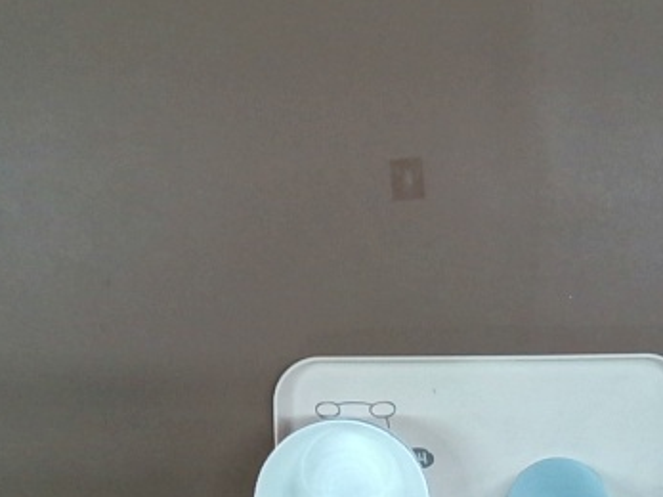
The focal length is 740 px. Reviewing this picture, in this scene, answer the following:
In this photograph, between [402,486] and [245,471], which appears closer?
[402,486]

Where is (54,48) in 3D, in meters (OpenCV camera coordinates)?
(-0.201, -0.144, 0.577)

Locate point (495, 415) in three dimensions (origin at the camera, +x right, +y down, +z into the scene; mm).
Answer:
(122, 124, 533)

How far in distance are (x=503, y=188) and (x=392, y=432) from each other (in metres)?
0.198

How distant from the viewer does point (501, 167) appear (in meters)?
0.539

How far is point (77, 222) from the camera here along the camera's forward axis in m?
0.571

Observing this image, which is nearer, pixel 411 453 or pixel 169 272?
pixel 411 453

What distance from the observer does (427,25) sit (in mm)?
548

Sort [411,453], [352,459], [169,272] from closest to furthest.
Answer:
[411,453], [352,459], [169,272]

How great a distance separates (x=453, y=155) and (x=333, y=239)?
0.107m

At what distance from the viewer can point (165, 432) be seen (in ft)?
1.837

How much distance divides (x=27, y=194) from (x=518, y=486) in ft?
1.387

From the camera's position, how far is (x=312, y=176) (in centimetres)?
55.4

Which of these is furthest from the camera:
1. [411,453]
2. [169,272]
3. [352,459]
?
[169,272]

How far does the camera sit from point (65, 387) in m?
0.569

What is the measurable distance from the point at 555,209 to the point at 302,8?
0.233m

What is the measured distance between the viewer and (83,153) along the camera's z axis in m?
0.572

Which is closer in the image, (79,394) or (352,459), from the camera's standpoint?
(352,459)

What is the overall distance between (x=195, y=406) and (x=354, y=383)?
121 millimetres

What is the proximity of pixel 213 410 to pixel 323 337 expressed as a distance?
0.329ft

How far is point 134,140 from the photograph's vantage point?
0.569 m

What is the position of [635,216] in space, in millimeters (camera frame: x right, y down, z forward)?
(222, -23, 528)

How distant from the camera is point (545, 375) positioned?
0.530 m
